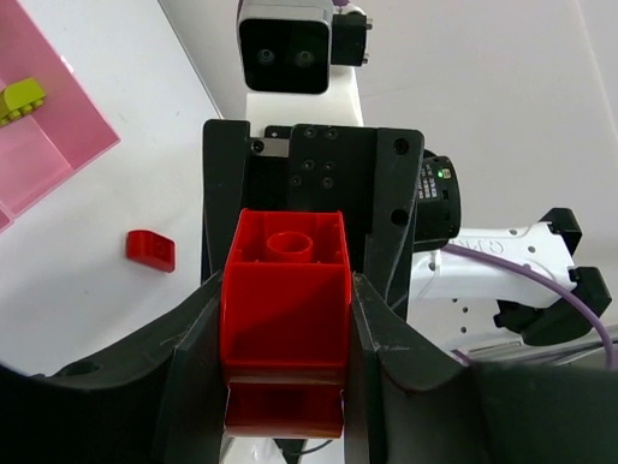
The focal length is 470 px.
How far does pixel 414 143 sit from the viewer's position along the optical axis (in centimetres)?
20.7

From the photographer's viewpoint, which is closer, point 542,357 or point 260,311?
point 260,311

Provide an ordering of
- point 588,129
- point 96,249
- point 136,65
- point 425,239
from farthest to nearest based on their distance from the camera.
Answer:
point 588,129, point 136,65, point 96,249, point 425,239

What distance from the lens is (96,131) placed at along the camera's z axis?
1.445 ft

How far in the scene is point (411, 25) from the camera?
0.725m

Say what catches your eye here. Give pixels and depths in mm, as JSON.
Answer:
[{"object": "red brick", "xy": [285, 311], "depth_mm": 116}, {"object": "pink bin", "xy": [61, 131], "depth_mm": 447}]

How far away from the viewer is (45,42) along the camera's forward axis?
404mm

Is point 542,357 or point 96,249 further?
point 542,357

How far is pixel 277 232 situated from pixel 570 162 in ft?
2.444

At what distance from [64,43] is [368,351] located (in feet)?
1.876

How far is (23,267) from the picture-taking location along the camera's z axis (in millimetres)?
391

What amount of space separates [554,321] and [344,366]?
387 mm

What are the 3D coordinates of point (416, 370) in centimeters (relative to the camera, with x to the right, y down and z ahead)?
(1.7, 2.2, 7.4)

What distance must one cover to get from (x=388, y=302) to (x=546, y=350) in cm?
66.0

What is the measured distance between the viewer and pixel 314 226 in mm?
149

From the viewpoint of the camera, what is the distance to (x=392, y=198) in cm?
20.1

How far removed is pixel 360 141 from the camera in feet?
0.711

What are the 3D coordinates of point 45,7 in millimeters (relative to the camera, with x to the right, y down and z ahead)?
(-292, -248, 512)
